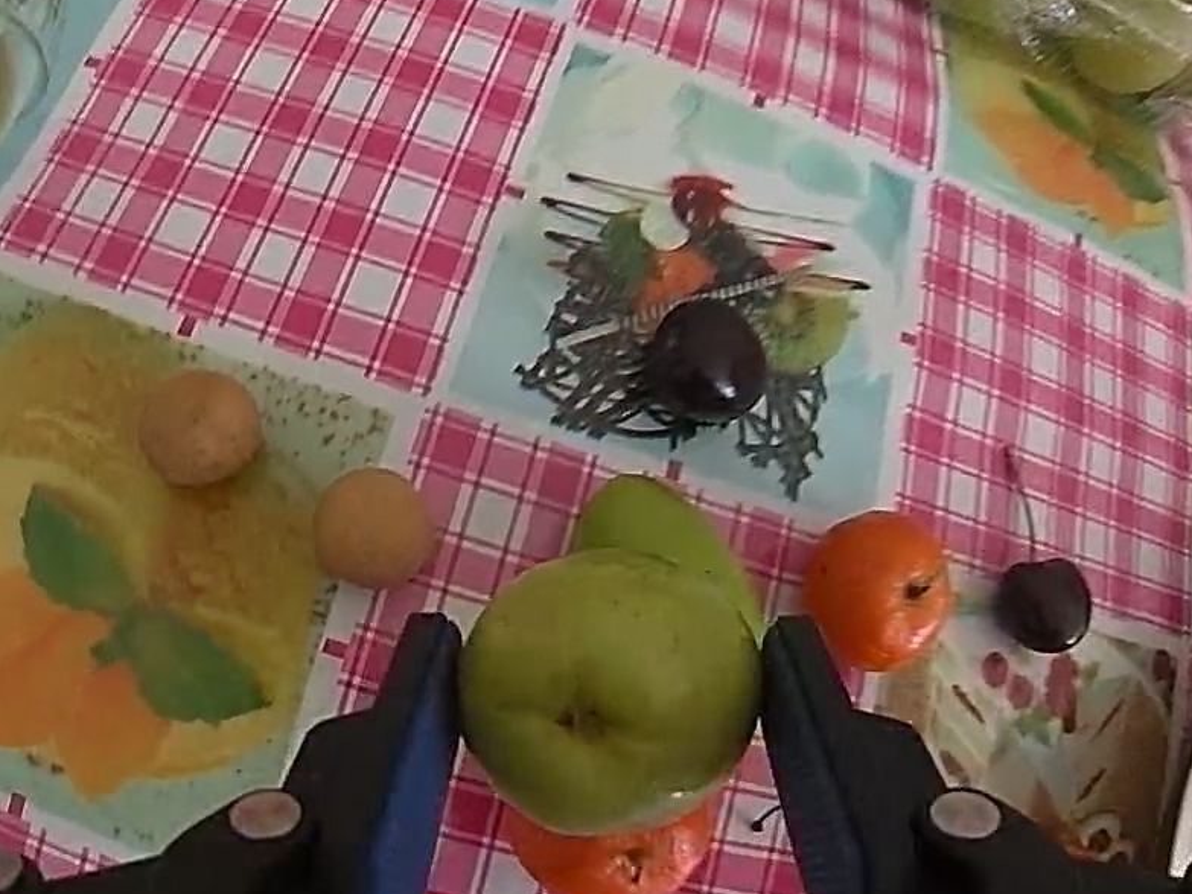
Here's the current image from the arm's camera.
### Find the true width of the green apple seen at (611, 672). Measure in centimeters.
Somewhere near 3.6 centimetres.

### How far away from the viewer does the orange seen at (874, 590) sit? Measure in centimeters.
Close to 20.0 centimetres.

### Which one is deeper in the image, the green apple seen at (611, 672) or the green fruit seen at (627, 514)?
The green fruit is further.

